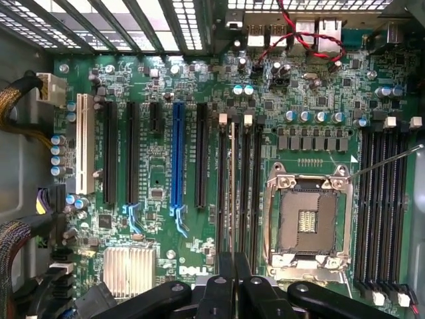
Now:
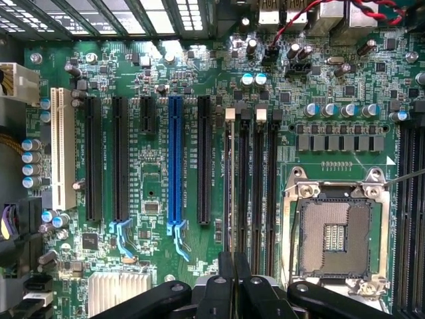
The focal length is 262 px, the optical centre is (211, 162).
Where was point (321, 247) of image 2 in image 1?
[296, 229]
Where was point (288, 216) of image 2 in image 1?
[269, 203]
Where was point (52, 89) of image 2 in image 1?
[78, 94]
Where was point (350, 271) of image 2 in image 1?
[320, 249]
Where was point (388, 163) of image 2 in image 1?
[352, 160]
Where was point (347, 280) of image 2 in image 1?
[317, 257]
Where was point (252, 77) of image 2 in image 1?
[242, 88]
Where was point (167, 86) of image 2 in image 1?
[172, 93]
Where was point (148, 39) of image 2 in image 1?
[157, 54]
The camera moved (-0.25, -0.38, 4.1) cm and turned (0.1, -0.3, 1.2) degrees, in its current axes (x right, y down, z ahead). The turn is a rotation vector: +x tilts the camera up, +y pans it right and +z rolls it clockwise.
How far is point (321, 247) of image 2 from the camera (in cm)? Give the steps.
Match in image 1: (296, 229)
Lens distortion: small
Corrected for the turn = (296, 229) rotated by (-0.1, 0.3, -1.2) degrees = (299, 228)
Parallax in x = 299 − 321 = -22 px
Pixels from centre = 299 − 211 = 88 px
Depth = (focal length × move right − pixels from centre × move ahead) ÷ parallax = (262 × (-0.25) − 88 × 4.1) ÷ (-22) = (-65.5 − 360.8) ÷ (-22) = -426.3 ÷ (-22) = 19.4 cm
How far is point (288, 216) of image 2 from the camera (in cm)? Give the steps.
Match in image 1: (269, 203)
Lens distortion: small
Corrected for the turn = (269, 203) rotated by (-0.1, 0.3, -1.2) degrees = (271, 202)
Parallax in x = 271 − 288 = -17 px
Pixels from centre = 271 − 211 = 60 px
Depth = (focal length × move right − pixels from centre × move ahead) ÷ parallax = (262 × (-0.25) − 60 × 4.1) ÷ (-17) = (-65.5 − 246) ÷ (-17) = -311.5 ÷ (-17) = 18.3 cm
